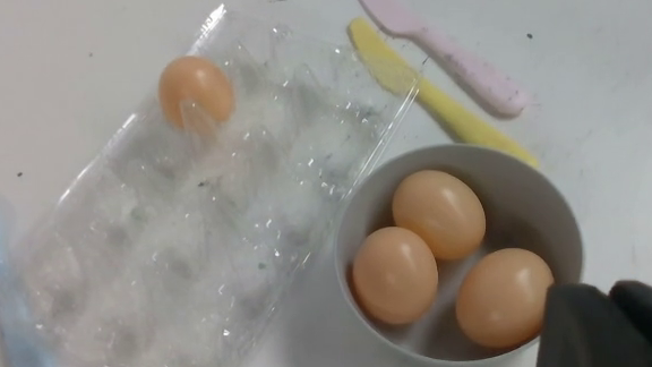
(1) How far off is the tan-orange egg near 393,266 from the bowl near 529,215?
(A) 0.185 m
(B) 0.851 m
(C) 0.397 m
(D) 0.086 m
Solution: D
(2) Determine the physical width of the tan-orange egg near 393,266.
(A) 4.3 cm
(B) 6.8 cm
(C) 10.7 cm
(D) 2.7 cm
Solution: A
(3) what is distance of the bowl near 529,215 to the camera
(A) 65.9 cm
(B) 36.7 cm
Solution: B
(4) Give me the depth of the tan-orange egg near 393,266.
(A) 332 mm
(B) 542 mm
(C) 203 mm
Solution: A
